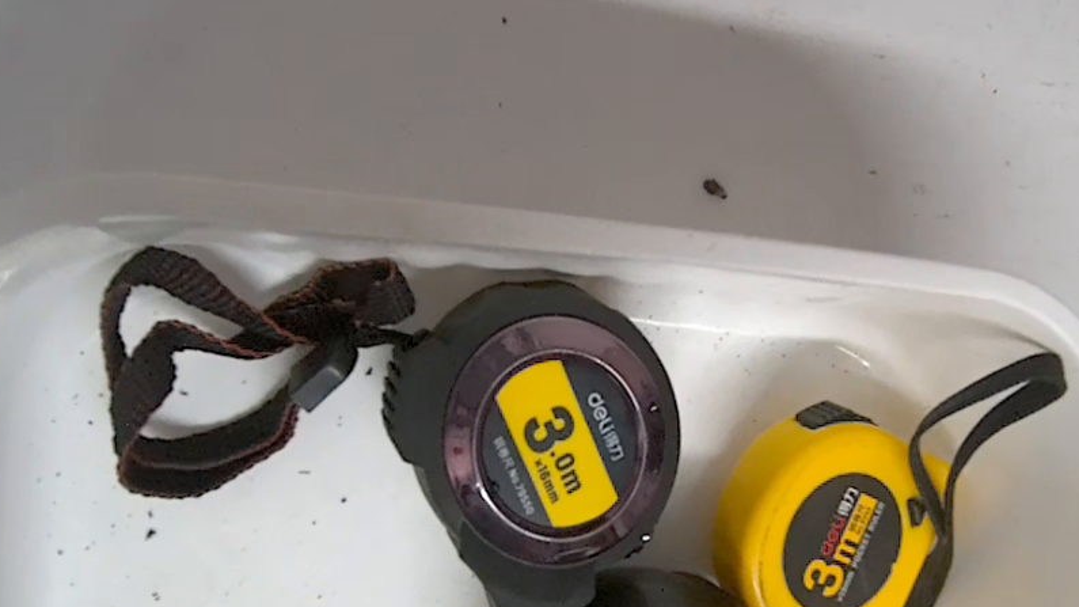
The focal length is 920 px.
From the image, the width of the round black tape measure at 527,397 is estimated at 55 mm.
